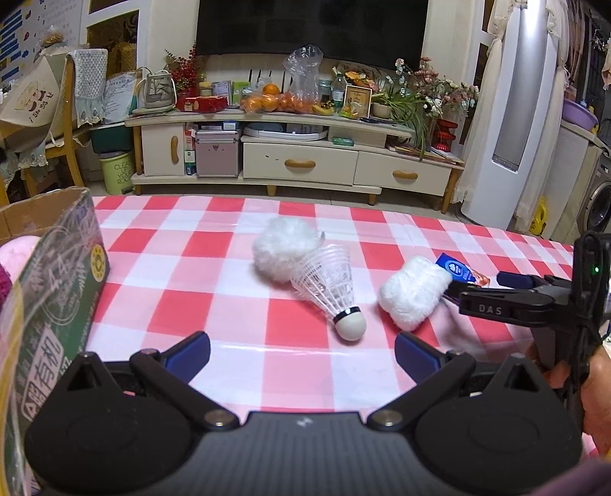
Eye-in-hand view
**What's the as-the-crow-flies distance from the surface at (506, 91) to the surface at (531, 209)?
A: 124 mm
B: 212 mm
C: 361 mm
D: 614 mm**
D

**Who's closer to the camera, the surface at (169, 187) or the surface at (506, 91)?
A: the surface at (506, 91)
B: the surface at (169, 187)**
A

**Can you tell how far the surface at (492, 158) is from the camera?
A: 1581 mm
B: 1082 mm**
B

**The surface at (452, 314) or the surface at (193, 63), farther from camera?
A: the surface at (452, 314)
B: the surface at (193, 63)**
B

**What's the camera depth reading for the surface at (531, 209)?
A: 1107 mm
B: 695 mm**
A

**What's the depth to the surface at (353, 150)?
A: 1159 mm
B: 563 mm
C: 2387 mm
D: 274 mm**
A

